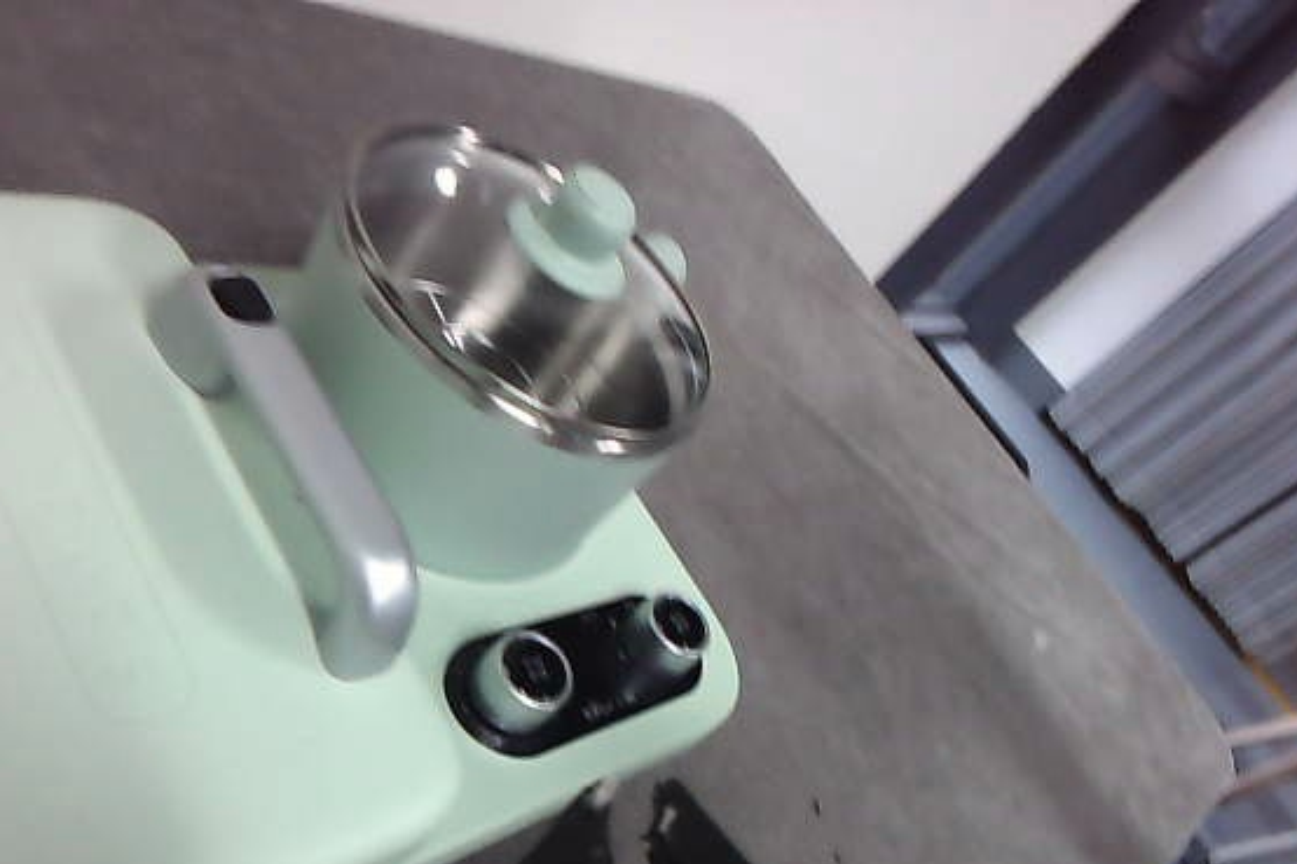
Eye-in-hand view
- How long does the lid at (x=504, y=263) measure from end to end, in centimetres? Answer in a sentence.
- The true length of the lid at (x=504, y=263), not its pixel size, is 15 cm.
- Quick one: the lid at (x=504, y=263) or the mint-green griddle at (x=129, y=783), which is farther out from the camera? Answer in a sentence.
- In this photo, of the mint-green griddle at (x=129, y=783) and the lid at (x=504, y=263), the more distant one is the lid.
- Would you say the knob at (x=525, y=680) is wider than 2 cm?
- yes
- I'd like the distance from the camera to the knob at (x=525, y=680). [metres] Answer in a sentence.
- The knob at (x=525, y=680) lies at roughly 0.37 m from the camera.
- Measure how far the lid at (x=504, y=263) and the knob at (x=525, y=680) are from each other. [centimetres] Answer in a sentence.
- The segment joining the lid at (x=504, y=263) and the knob at (x=525, y=680) has a length of 15 cm.
